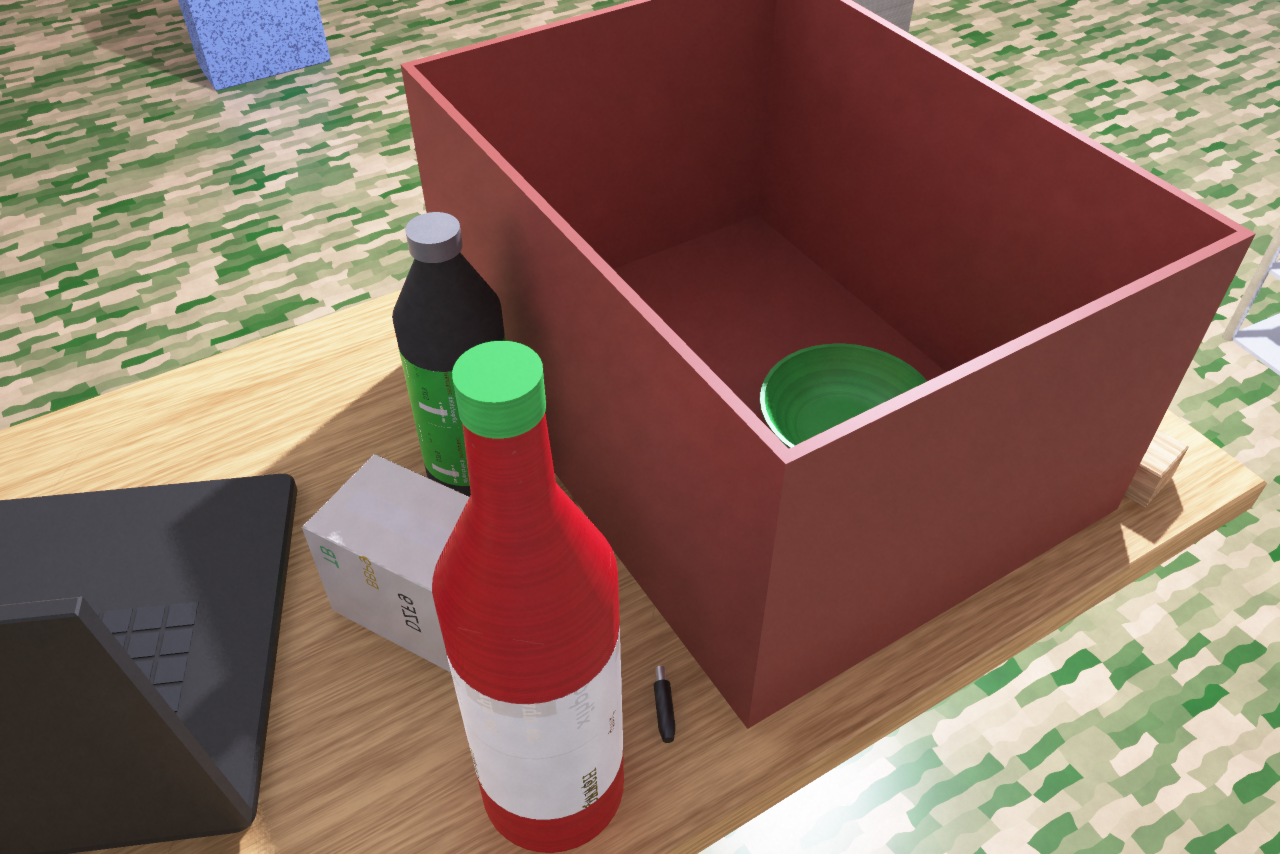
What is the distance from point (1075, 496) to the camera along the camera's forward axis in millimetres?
640

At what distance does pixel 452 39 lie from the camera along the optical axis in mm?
2773

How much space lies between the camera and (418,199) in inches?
89.02

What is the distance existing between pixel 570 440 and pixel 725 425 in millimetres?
215

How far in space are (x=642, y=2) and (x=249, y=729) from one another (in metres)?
0.527

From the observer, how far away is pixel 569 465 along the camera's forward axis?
686 millimetres

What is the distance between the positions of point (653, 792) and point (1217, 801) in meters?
1.088

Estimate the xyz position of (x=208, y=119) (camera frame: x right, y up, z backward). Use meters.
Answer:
(-1.016, 0.724, -2.493)

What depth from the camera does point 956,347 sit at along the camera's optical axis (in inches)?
30.16

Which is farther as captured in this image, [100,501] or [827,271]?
[827,271]

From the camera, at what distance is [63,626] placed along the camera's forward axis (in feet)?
1.234

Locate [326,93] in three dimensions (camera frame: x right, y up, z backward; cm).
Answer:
(-76.3, 81.2, -257.7)

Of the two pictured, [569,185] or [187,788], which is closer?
[187,788]

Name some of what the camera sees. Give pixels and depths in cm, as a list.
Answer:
- plug (664,706): 58.8 cm

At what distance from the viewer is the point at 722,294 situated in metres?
0.851

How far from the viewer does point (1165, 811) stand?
132.3cm

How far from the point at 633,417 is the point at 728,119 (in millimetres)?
377

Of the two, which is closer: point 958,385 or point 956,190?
point 958,385
